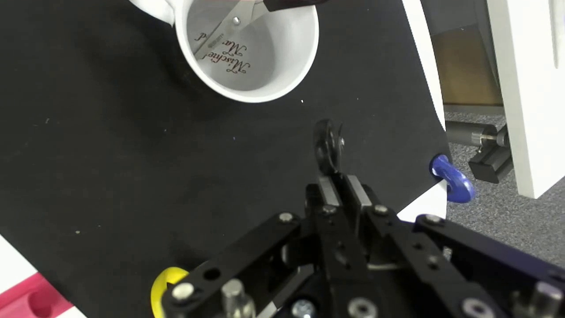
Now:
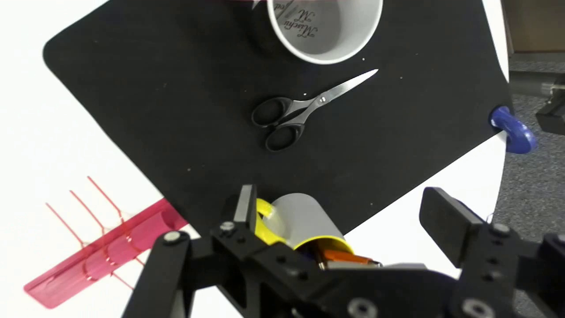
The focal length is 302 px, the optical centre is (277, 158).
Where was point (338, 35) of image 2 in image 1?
[271, 72]
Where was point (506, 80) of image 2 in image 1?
[443, 128]
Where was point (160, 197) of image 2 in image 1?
[33, 271]
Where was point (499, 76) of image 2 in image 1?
[436, 124]
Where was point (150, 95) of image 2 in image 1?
[22, 133]
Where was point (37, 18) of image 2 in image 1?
out of view
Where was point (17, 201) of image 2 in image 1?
out of view
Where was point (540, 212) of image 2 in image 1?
hidden
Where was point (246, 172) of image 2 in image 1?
[160, 232]
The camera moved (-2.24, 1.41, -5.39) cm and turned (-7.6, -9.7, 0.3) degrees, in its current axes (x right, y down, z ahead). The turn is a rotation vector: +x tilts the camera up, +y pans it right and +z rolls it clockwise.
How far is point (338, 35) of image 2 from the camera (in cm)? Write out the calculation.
In image 1: (271, 72)
Lens distortion: small
Corrected for the turn = (271, 72) rotated by (7.6, 9.7, -0.3) degrees = (323, 25)
Parallax in x = 323 - 338 = -15 px
Pixels from centre = 323 - 277 = 46 px
Depth = (focal length · move right - pixels from centre · move ahead) / parallax = (302 · (-2.24) - 46 · (-5.39)) / (-15) = (-676.48 - (-247.94)) / (-15) = -428.54 / (-15) = 28.6 cm
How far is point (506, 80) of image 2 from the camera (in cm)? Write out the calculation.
In image 1: (443, 128)
Lens distortion: small
Corrected for the turn = (443, 128) rotated by (7.6, 9.7, -0.3) degrees = (522, 79)
Parallax in x = 522 - 506 = 16 px
Pixels from centre = 522 - 277 = 245 px
Depth = (focal length · move right - pixels from centre · move ahead) / parallax = (302 · (-2.24) - 245 · (-5.39)) / 16 = (-676.48 - (-1320.55)) / 16 = 644.07 / 16 = 40.3 cm
